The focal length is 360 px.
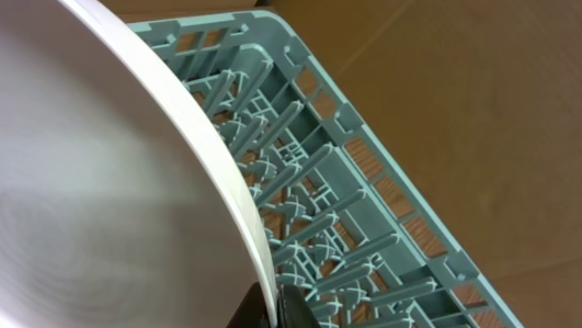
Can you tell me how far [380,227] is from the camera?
0.388 m

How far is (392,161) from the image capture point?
1.220 ft

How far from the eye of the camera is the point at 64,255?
0.133 metres

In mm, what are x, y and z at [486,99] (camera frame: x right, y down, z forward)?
(233, -77, 438)

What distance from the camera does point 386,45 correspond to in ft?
1.616

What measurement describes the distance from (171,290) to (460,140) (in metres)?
0.441

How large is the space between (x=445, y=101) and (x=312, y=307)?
312mm

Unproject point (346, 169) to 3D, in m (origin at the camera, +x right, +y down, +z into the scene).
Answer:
(0.061, 0.006, 0.393)

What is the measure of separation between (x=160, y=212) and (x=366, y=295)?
1.043 ft

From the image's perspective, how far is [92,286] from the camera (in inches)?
5.43

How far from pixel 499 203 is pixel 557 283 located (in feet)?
0.393

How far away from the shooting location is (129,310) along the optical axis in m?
0.138

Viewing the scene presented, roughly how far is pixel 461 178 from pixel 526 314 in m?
0.208

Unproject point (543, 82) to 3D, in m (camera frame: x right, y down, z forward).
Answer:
(0.272, -0.088, 0.398)

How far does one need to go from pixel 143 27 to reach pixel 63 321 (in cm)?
22.2

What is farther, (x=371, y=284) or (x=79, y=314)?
(x=371, y=284)

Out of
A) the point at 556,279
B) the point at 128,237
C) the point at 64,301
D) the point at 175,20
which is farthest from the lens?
the point at 556,279

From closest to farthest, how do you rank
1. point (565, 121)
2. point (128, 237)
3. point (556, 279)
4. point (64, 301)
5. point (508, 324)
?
point (128, 237)
point (64, 301)
point (508, 324)
point (565, 121)
point (556, 279)

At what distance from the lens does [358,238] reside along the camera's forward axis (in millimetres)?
407

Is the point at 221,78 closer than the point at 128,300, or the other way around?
the point at 128,300

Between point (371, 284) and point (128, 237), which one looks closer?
point (128, 237)

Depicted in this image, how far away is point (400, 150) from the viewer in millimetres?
529

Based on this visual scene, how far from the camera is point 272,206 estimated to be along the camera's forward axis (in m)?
0.364
